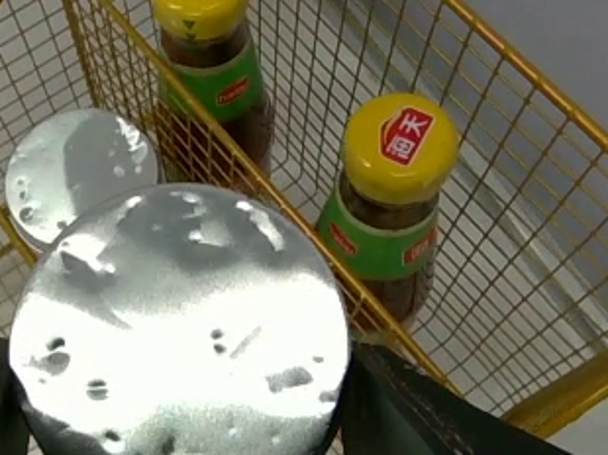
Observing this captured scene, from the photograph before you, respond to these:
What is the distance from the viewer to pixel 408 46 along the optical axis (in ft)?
1.85

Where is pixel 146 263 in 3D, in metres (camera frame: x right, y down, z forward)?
(-0.027, 0.006, 0.128)

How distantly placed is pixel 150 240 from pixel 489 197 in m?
0.39

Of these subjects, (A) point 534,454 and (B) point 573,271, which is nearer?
(A) point 534,454

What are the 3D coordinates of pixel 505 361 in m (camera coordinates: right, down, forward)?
(0.108, 0.074, 0.439)

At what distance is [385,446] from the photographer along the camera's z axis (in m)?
0.12

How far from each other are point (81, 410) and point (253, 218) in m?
0.04

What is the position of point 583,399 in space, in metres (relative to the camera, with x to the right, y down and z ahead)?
(0.075, 0.047, 0.223)

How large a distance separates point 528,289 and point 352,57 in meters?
0.19

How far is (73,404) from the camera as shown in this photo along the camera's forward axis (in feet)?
0.39

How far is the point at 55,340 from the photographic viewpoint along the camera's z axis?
4.84 inches

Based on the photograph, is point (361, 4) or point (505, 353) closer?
point (505, 353)

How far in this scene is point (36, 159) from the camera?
272mm

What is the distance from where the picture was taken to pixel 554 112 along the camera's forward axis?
475 mm

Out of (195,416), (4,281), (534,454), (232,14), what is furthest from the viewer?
(4,281)

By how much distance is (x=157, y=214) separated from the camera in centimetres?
13.3

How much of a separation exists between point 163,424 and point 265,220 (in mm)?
38

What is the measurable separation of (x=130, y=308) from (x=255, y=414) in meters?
0.03

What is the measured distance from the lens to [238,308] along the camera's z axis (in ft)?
0.41

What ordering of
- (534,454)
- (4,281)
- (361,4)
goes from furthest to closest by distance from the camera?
(361,4), (4,281), (534,454)

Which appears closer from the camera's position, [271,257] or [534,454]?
[534,454]

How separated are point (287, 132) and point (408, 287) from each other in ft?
0.74

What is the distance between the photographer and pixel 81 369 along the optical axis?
0.12 m
